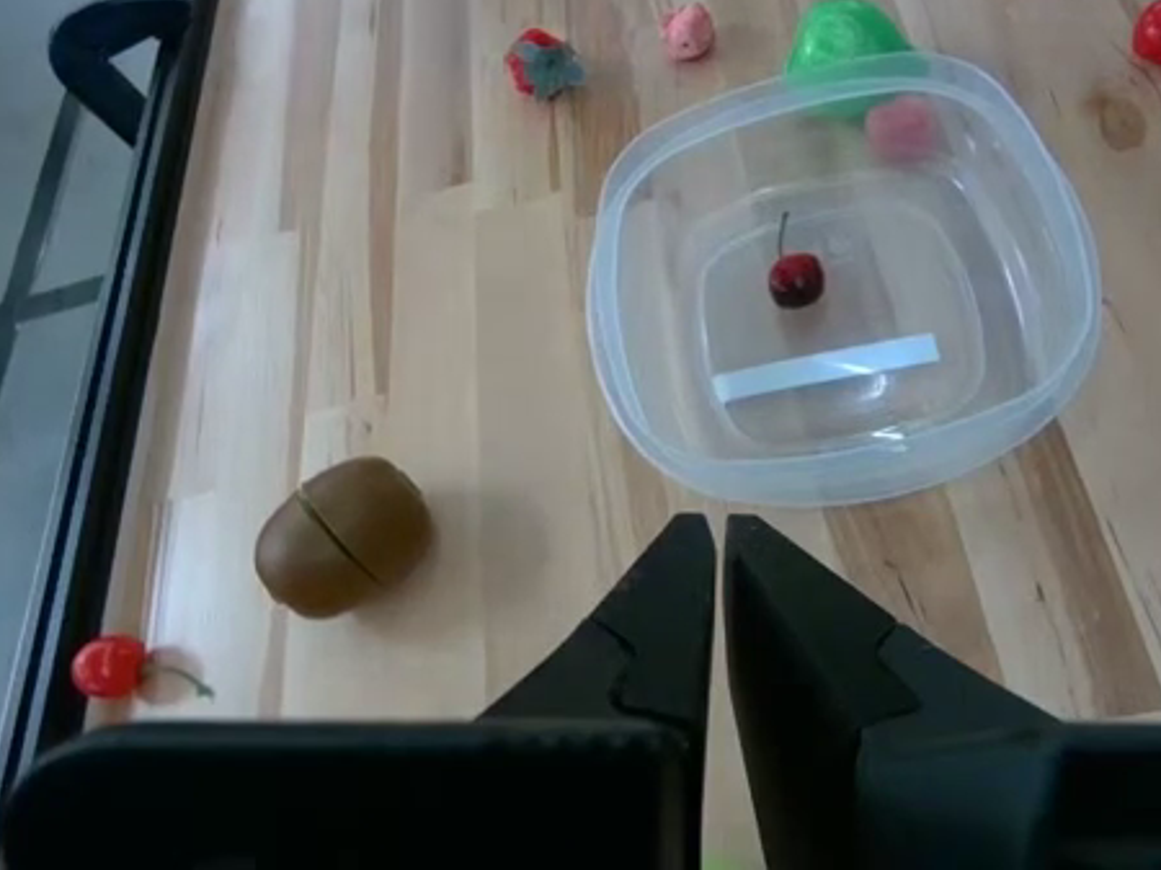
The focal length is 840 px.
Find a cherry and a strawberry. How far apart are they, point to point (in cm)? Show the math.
Cherry: at (793, 274), depth: about 33.7 cm
Strawberry: at (540, 60), depth: about 42.2 cm
Difference across the image: about 16.7 cm
Depth difference = 42.2 - 33.7 = 8.5 cm
Straight-line distance = sqrt(difference across the image^2 + depth difference^2) = sqrt(16.7^2 + 8.5^2) = 18.7 cm
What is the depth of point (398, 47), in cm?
49.7
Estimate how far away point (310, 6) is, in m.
0.542
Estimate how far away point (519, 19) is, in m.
0.480
